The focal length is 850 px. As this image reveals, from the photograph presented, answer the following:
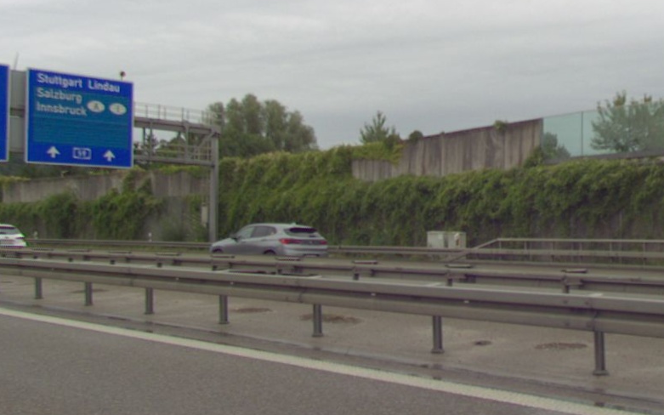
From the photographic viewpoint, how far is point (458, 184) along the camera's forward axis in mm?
38895

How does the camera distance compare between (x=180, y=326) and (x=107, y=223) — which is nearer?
(x=180, y=326)

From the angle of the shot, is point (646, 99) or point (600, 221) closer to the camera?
point (600, 221)

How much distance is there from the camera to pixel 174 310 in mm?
14046

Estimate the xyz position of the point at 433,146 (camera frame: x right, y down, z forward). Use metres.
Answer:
(5.24, -3.00, 42.98)

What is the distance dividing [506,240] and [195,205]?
36.4m

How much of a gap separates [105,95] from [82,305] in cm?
4529

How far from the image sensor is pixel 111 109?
5832 centimetres

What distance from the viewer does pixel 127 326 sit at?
12.0 m

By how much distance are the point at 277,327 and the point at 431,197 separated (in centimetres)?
3061

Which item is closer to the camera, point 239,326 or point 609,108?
point 239,326

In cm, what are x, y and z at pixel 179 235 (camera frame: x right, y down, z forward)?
(-1159, 214, 6886)

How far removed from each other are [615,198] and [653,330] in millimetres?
25828

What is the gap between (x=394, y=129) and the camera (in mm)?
55826

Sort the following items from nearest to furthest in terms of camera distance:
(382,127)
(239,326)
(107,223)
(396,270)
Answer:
(239,326), (396,270), (382,127), (107,223)

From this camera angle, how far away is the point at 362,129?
54788 millimetres

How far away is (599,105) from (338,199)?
15907 millimetres

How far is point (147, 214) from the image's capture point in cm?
7264

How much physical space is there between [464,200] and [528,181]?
447 centimetres

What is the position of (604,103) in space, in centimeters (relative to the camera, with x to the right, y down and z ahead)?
(1465, -545, 4390)

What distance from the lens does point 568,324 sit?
713cm

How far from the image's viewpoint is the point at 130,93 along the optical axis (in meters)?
59.2

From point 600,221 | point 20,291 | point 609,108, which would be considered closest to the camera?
point 20,291
